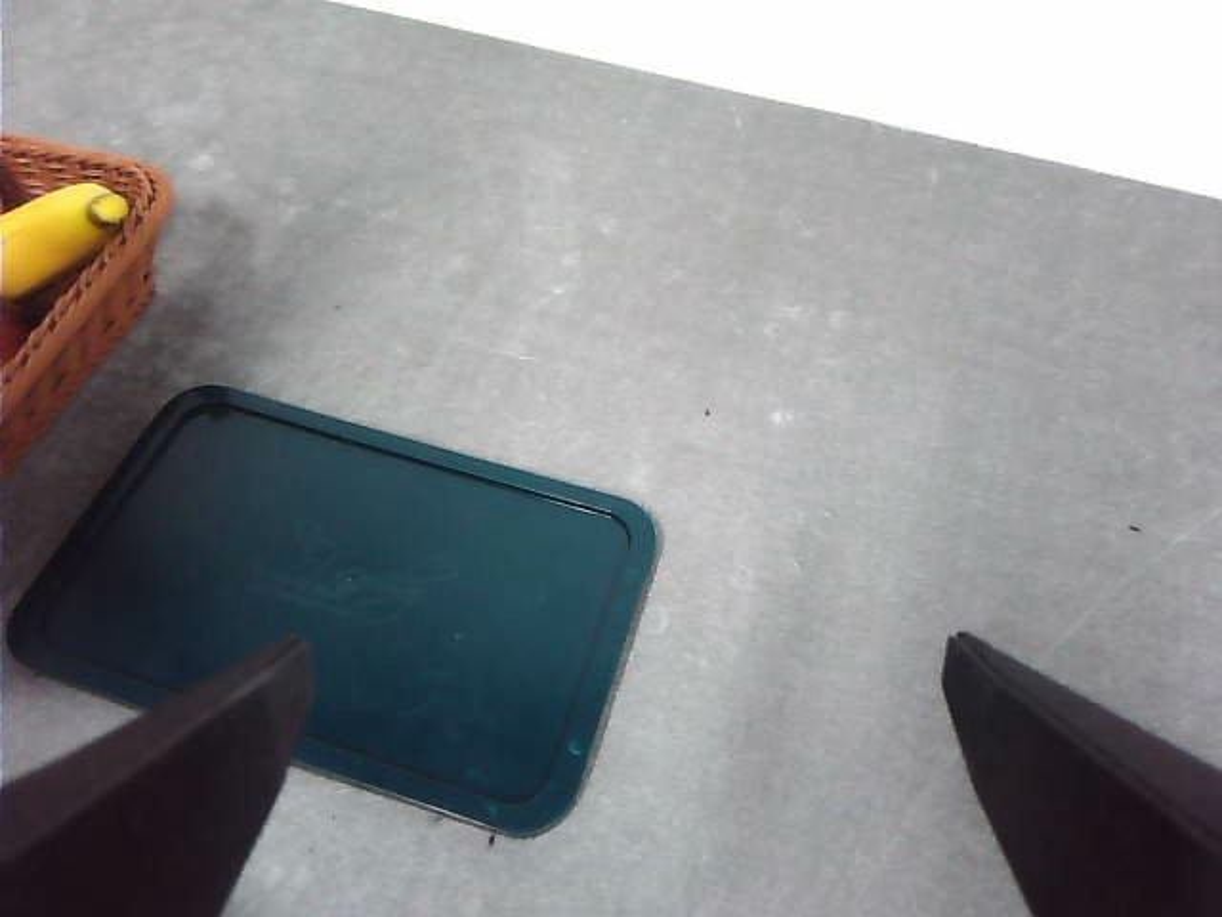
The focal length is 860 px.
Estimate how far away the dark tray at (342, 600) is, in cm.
41.8
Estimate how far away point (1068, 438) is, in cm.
47.7
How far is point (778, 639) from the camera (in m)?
0.406
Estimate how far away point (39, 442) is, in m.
0.447
